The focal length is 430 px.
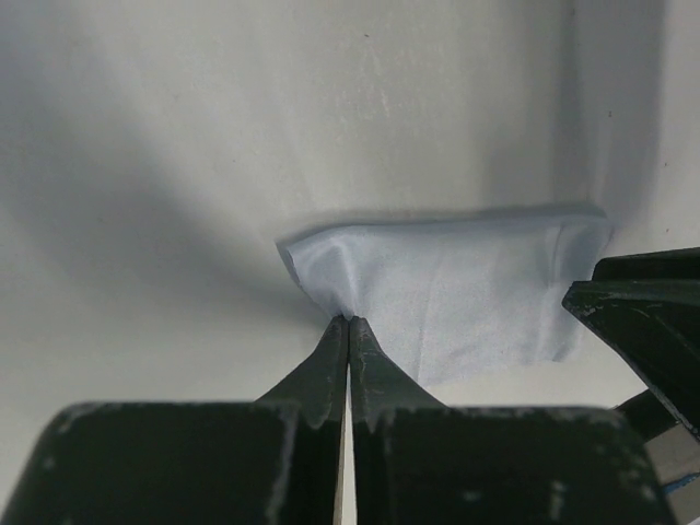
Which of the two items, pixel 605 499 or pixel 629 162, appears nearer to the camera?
pixel 605 499

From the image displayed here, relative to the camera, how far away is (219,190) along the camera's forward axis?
12.5cm

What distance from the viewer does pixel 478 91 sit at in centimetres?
14.1

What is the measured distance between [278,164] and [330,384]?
7.1cm

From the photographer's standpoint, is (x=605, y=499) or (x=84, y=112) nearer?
(x=605, y=499)

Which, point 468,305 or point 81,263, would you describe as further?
point 468,305

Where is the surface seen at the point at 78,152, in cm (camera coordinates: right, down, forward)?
(-7.1, -2.9, 11.0)

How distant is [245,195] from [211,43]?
0.135 ft

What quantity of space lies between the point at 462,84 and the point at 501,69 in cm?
1.5

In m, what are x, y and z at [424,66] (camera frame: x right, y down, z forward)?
(0.022, -0.062, 0.132)

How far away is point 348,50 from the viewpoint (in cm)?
12.3

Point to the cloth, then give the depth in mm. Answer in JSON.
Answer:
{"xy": [459, 290], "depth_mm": 168}

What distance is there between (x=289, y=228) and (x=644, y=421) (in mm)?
246

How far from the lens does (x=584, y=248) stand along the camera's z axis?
7.17 inches

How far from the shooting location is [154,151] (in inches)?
4.54

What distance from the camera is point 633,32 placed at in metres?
0.15

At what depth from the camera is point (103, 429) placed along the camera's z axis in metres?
0.03

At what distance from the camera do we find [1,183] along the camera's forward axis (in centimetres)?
10.6
